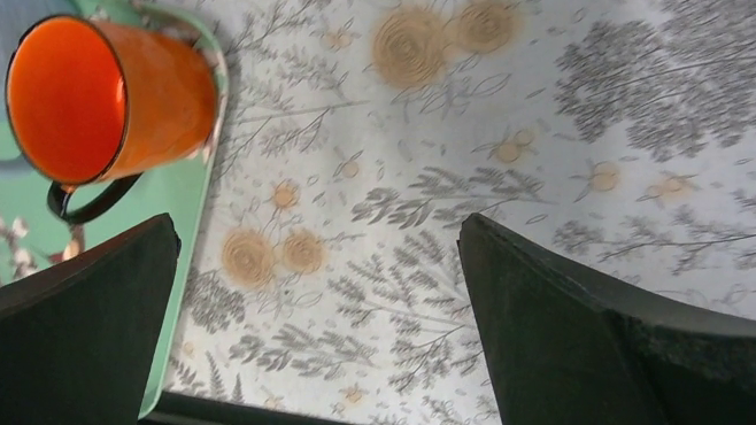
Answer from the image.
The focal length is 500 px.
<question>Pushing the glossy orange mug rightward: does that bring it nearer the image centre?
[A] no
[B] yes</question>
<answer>[B] yes</answer>
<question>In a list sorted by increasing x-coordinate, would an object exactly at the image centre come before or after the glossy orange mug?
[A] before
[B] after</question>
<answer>[B] after</answer>
